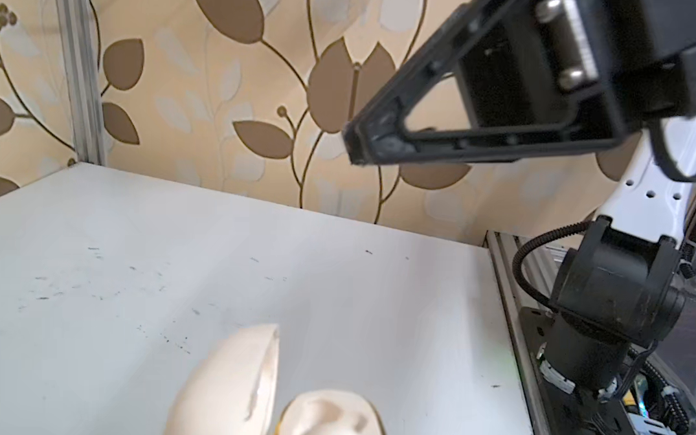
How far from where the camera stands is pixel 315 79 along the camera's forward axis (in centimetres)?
69.1

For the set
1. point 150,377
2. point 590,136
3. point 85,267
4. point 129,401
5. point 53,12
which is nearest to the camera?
point 590,136

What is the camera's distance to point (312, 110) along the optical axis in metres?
0.711

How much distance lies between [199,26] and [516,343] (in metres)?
0.629

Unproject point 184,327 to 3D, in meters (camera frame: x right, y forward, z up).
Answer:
(-0.164, 0.422, -0.103)

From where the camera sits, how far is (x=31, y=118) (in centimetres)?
66.8

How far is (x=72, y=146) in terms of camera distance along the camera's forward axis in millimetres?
758

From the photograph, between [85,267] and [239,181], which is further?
[239,181]

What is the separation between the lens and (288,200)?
2.553ft

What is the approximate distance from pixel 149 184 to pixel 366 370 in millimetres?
488

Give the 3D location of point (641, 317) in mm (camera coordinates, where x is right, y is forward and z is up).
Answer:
(222, 336, -71)

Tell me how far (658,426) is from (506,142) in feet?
1.299

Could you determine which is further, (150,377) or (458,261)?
(458,261)

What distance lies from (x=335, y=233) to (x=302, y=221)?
0.056 meters

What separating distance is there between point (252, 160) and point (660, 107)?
2.215 feet

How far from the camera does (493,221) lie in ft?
2.385

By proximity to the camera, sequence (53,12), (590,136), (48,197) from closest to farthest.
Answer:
(590,136)
(48,197)
(53,12)

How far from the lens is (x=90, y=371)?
360 mm

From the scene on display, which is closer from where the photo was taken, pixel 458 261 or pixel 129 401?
pixel 129 401

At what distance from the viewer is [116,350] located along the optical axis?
0.385 metres

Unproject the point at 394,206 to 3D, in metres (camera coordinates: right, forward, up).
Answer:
(0.078, 0.746, 0.017)

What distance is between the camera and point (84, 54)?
720 millimetres

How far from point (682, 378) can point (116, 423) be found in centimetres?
54.3
